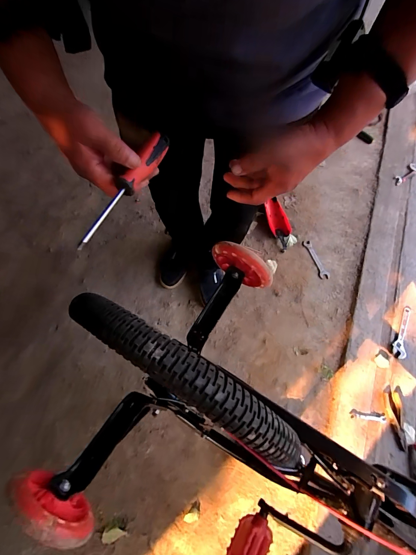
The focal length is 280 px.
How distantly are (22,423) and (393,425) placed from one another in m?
1.201

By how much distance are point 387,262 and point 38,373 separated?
1.411 m

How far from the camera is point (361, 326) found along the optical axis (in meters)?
1.036

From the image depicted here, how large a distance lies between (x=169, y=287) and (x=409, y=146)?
1.366 m

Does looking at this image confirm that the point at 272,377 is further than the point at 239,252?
Yes

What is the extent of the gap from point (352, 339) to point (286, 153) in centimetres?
89.6

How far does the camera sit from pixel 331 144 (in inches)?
12.71

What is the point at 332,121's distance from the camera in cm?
31.0

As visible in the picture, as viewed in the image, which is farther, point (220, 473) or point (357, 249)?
point (357, 249)

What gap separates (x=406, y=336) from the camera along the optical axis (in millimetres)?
1028

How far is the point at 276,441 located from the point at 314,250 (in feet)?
3.044

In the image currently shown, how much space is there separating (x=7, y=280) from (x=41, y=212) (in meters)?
0.329

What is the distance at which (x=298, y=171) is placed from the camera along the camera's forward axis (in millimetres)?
346

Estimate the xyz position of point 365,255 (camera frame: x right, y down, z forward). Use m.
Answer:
(0.650, -0.093, 1.133)

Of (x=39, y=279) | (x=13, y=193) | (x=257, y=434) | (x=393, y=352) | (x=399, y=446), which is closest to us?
(x=257, y=434)

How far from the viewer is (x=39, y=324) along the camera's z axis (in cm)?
106.5

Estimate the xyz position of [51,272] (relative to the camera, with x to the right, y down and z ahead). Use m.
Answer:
(-0.643, -0.022, 1.137)

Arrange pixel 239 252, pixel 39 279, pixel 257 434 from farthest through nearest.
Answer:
pixel 39 279
pixel 239 252
pixel 257 434

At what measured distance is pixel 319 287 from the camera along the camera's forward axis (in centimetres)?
111.1

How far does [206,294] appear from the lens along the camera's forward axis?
1032 millimetres

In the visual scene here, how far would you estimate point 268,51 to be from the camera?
25.7cm

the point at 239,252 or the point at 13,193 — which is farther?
the point at 13,193

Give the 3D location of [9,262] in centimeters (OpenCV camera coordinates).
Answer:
(-81.3, -6.4, 112.8)
